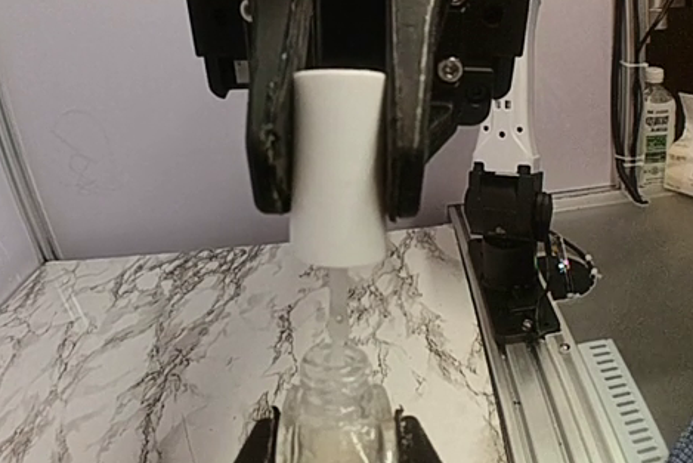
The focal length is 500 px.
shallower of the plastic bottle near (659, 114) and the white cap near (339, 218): The white cap
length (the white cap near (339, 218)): 1.2 in
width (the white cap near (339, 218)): 0.5 in
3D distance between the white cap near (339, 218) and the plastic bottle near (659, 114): 29.6 in
